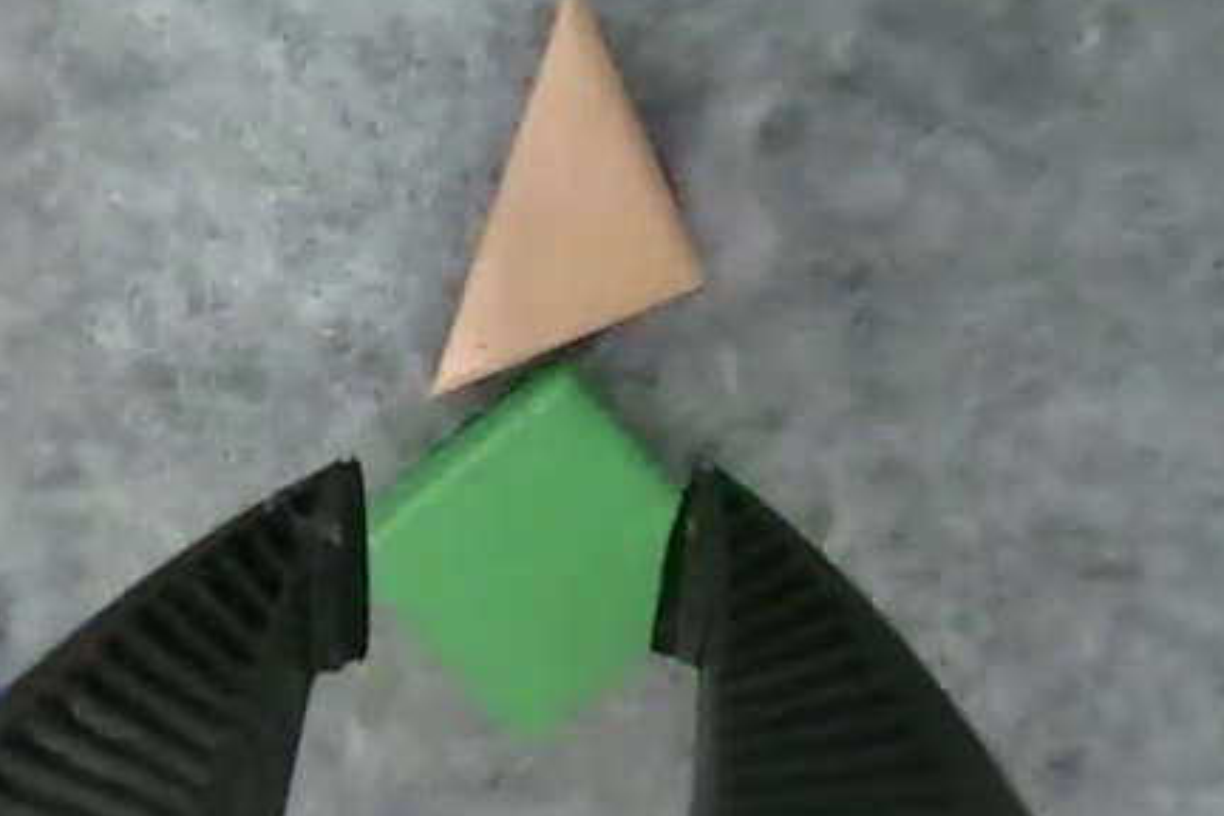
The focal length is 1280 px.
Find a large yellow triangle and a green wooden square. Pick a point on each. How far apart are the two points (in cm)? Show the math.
Large yellow triangle: at (585, 245), depth ≈ 14.3 cm
Green wooden square: at (519, 545), depth ≈ 15.1 cm
Offset in the image plane ≈ 3.6 cm
Depth offset = 15.1 - 14.3 = 0.8 cm
Distance = sqrt(offset in the image plane^2 + depth offset^2) = sqrt(3.6^2 + 0.8^2) = 3.7 cm
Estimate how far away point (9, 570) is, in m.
0.16
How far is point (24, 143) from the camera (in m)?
0.15
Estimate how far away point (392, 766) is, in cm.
16.9
